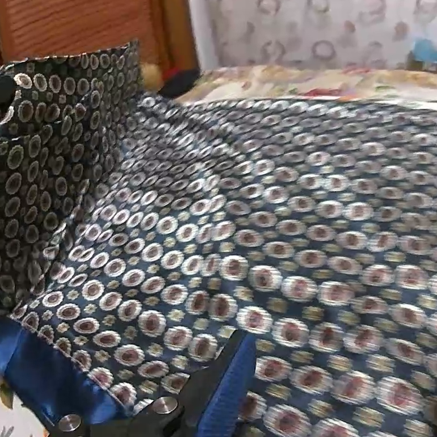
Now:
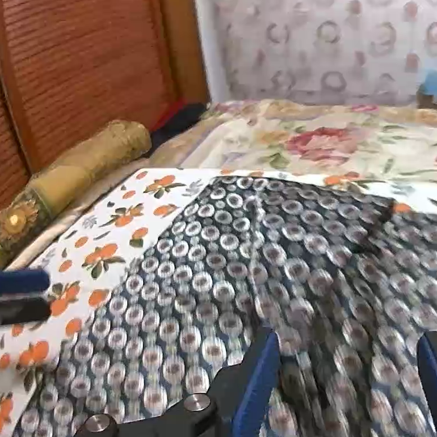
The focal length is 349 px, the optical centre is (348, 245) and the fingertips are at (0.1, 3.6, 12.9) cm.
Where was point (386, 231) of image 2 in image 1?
[399, 123]
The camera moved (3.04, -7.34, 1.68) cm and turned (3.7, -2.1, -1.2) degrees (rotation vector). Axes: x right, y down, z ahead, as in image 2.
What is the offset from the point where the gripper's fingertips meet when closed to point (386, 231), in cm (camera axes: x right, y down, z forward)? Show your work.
Match in image 1: (399, 123)
Lens distortion: too large to triangulate
Depth by eye ≈ 27.1 cm
Right of the camera = (x - centre x) × depth / focal length = (386 - 348) × 27.1 / 349 = 3.0 cm
Down from the camera = (y - centre y) × depth / focal length = (231 - 245) × 27.1 / 349 = -1.1 cm
From the fingertips = (right, down, depth) - fingertips = (3.0, -1.1, 27.1) - (0.1, 3.6, 12.9) = (2.9, -4.7, 14.2) cm
Between the fingers? no
